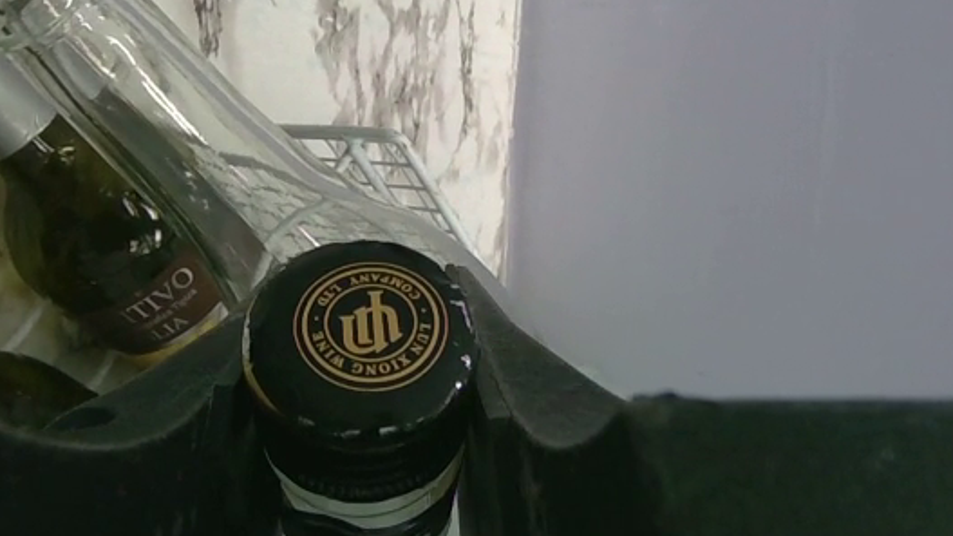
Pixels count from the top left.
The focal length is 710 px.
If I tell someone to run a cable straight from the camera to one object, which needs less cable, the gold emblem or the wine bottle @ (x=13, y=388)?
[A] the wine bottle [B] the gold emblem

[B] the gold emblem

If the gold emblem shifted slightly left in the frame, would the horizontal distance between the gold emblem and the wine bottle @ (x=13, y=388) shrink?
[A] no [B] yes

[B] yes

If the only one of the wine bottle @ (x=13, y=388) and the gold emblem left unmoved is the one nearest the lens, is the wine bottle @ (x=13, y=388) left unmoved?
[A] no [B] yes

[A] no

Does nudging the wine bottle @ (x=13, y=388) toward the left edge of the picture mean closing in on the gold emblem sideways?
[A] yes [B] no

[B] no

